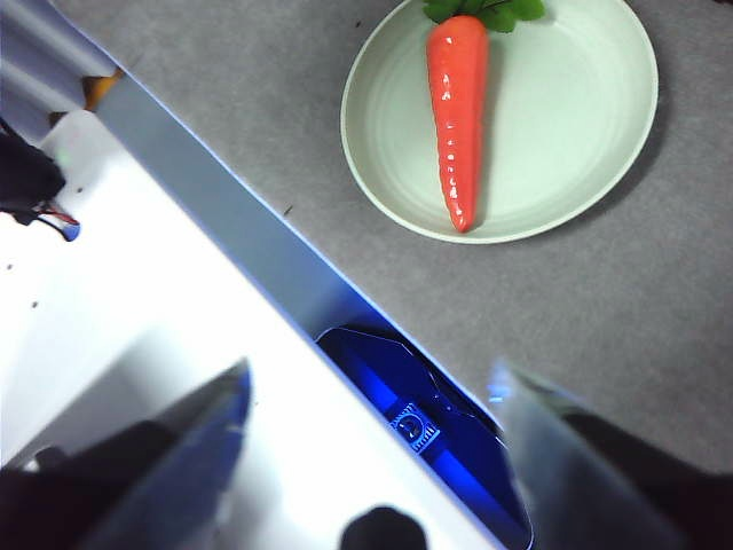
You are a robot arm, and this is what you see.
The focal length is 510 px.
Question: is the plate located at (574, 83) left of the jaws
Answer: No

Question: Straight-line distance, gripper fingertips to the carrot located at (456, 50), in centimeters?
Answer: About 26.1 centimeters

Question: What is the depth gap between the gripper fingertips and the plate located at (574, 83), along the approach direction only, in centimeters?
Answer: About 24.5 centimeters

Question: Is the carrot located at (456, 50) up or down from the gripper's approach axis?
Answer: Up

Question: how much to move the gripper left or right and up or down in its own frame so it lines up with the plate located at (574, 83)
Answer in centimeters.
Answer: Right: 13.0 centimeters and up: 6.6 centimeters

